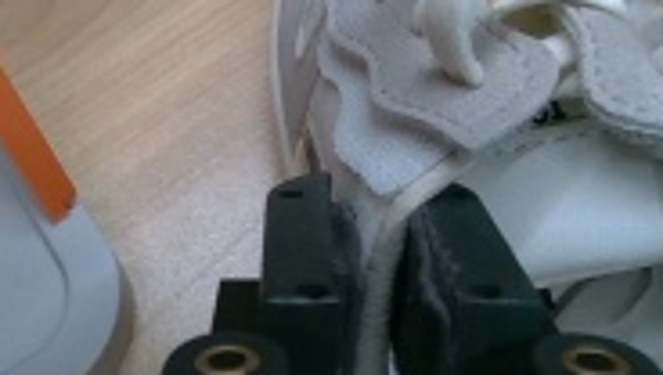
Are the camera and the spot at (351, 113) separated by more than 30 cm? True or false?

False.

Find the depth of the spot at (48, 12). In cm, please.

~17.8 cm.

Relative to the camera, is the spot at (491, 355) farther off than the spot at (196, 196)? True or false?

False.

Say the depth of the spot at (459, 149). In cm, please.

~9.5 cm.

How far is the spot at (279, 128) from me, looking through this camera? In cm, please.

~16.4 cm.

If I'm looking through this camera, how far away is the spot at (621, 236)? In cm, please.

~9.9 cm.

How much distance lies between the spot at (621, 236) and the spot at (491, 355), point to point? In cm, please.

~3.2 cm.

